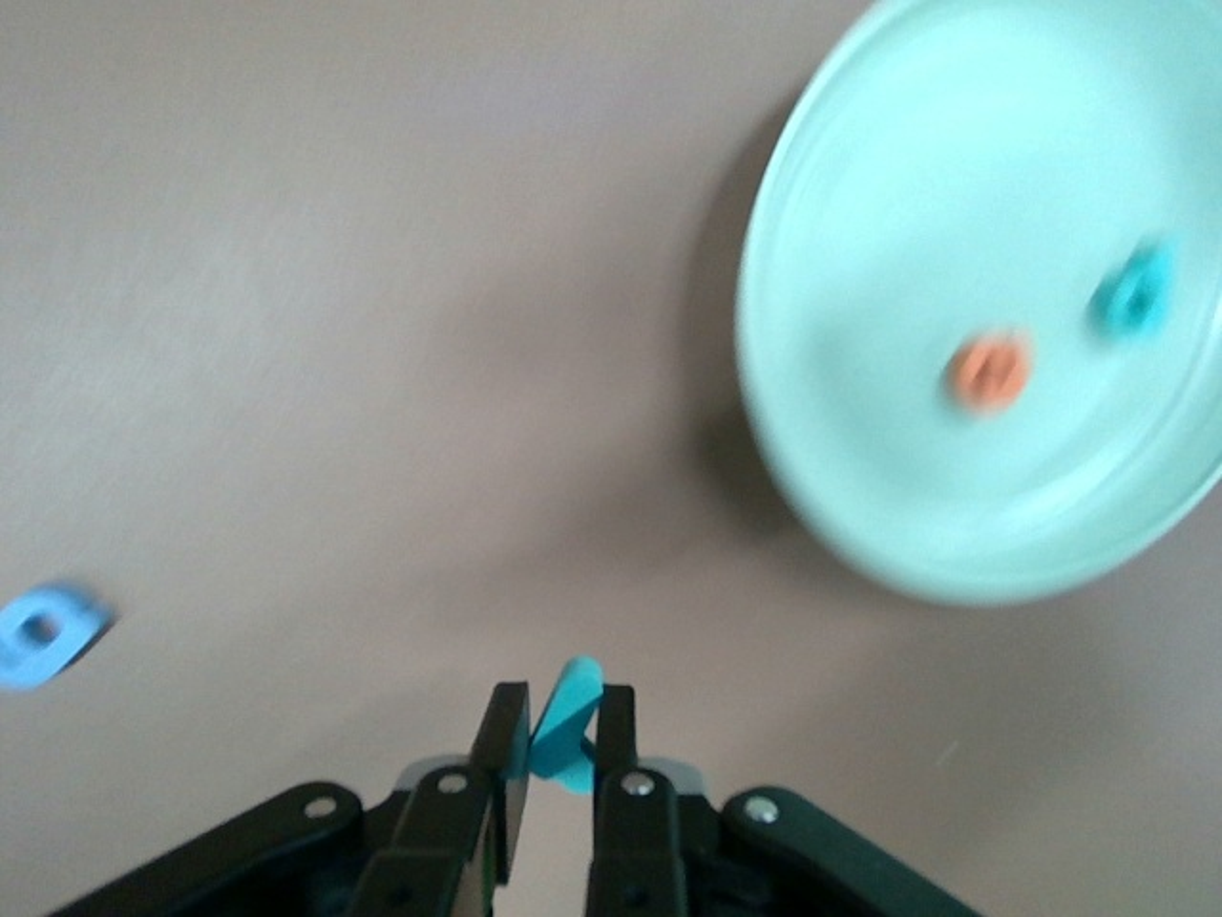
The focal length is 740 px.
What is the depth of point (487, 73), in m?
0.217
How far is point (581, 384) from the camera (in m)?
0.240
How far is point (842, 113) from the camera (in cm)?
22.4
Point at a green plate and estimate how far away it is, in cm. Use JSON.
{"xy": [917, 172], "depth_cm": 23.6}
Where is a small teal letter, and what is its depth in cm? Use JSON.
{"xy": [568, 723], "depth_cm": 14.7}
